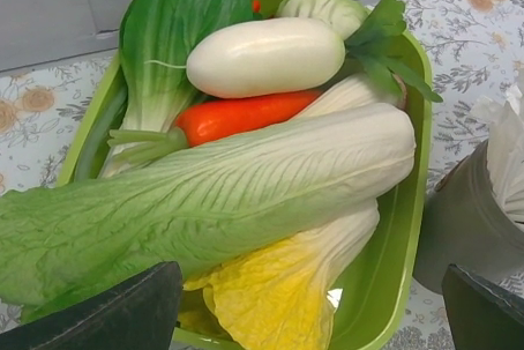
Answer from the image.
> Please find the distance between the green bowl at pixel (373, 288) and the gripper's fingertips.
26.3 cm
